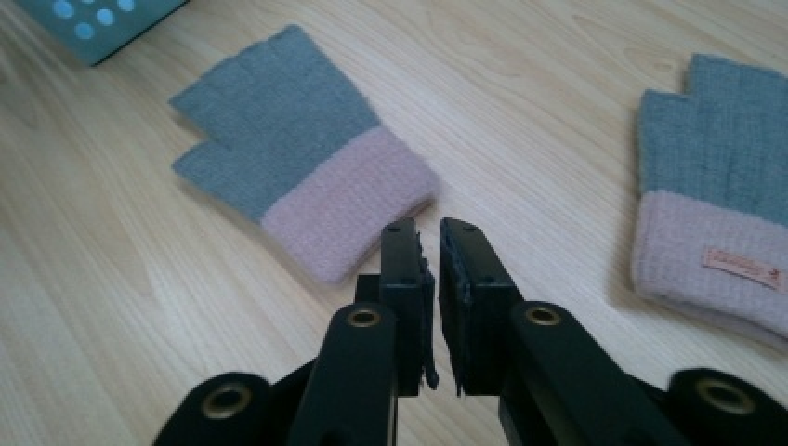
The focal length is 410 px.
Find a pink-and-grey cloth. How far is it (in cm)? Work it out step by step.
Location: (302, 160)
Endpoints: (236, 209), (361, 94)
Apparent size = √((361 − 236)² + (209 − 94)²) = 170 px
Actual size ≈ 9.3 cm
Distance from the camera = focal length × actual size ÷ apparent size = 410 × 9.3 ÷ 170 = 22.4 cm
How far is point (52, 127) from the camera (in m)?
0.245
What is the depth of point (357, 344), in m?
0.063
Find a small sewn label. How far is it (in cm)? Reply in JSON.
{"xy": [740, 264], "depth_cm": 17.4}
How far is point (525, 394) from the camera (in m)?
0.067
